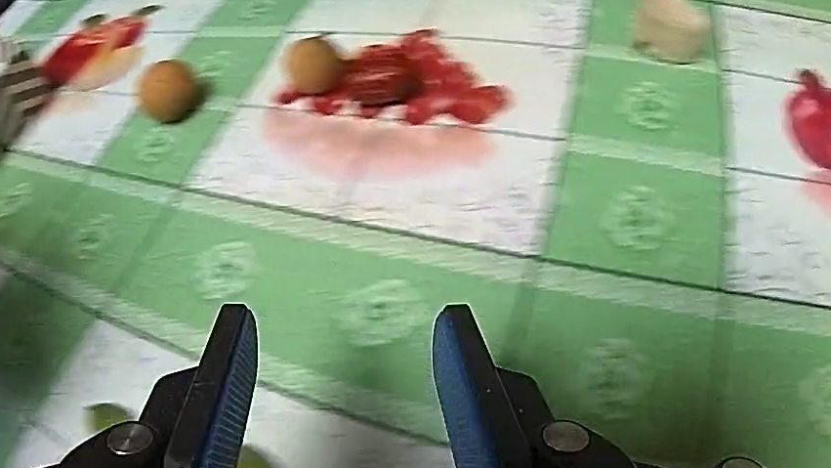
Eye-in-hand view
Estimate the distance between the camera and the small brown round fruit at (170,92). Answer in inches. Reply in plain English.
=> From the lens, the small brown round fruit at (170,92) is about 9.9 inches away.
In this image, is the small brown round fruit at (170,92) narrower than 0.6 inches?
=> No
